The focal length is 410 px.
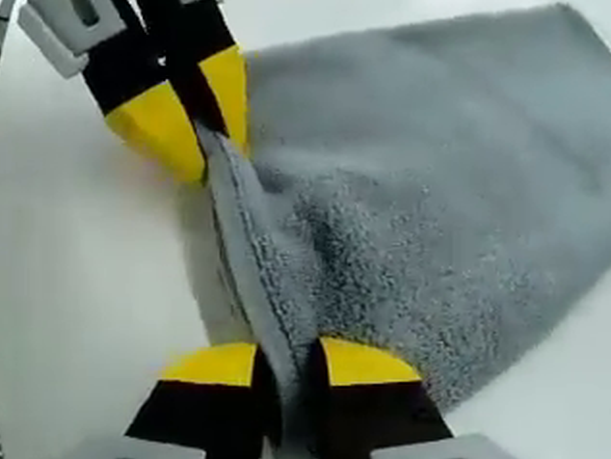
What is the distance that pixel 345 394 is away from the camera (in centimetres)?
8.8

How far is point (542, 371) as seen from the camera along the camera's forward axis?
13.4 centimetres

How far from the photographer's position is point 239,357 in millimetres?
103

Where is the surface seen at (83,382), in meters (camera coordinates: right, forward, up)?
(-0.073, 0.117, -0.055)

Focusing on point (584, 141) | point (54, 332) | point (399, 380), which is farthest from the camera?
point (584, 141)

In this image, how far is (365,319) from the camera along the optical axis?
0.426ft

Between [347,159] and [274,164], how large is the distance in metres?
0.03

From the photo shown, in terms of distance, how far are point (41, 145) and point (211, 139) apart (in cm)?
9.4

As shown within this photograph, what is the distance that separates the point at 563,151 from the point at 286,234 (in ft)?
0.51

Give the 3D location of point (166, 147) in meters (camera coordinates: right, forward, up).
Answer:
(-0.048, 0.133, 0.027)

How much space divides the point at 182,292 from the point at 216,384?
57 mm

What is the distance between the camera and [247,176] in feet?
0.49

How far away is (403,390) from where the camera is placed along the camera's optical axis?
0.09m

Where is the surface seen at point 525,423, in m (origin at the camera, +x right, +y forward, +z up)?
(0.080, 0.123, -0.075)

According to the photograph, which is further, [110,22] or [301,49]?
[301,49]

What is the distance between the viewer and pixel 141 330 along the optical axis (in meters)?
0.13

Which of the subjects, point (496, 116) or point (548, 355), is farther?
point (496, 116)

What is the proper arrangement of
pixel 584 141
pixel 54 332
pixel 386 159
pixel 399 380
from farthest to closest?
pixel 584 141, pixel 386 159, pixel 54 332, pixel 399 380

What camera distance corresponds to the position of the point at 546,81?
0.21m

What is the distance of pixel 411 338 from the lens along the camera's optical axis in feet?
0.42

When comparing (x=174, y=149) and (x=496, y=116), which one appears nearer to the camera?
(x=174, y=149)

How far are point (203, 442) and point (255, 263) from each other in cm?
6.8

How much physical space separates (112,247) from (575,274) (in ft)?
0.62
